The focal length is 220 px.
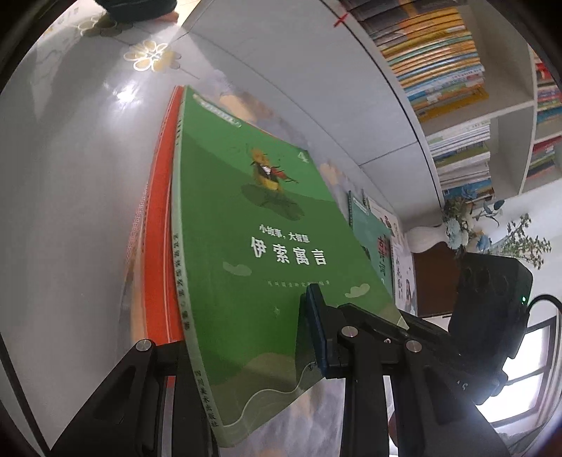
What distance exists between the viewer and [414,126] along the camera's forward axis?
0.35 metres

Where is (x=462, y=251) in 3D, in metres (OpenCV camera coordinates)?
(0.670, 0.059, 0.579)

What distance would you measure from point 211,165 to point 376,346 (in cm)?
14.3

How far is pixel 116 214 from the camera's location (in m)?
0.11

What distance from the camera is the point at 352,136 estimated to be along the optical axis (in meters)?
0.40

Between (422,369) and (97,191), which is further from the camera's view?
(97,191)

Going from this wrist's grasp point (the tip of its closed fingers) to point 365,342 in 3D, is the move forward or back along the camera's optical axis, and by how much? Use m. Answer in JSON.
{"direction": "back", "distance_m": 0.062}

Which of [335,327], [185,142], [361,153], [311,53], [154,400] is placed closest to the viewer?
[154,400]

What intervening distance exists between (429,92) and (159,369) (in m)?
0.55

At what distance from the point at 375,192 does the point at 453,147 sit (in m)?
0.28

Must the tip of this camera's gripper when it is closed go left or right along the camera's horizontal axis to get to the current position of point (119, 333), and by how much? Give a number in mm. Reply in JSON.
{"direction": "left", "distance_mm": 93}

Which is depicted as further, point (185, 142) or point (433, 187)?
point (433, 187)

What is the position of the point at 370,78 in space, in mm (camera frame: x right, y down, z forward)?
(156, -268, 272)

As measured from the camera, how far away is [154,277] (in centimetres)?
10.7

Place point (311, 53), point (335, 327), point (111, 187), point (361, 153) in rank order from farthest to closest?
1. point (361, 153)
2. point (311, 53)
3. point (111, 187)
4. point (335, 327)

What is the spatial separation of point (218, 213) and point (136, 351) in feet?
0.28

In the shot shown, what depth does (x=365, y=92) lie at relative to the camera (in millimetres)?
301

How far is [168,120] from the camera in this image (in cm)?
14.6

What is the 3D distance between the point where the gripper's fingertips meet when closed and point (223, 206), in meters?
0.06

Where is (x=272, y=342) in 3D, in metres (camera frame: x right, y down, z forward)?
(-0.004, 0.054, 0.100)

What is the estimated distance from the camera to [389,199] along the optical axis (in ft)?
1.95

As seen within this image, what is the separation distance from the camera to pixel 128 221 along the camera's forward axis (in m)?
0.11

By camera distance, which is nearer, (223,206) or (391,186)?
(223,206)

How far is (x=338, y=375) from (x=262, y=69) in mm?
382

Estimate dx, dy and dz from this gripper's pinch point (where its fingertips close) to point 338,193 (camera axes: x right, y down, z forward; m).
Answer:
(0.095, -0.103, 0.207)

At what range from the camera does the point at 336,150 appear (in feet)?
1.32

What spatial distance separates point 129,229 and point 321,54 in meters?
0.34
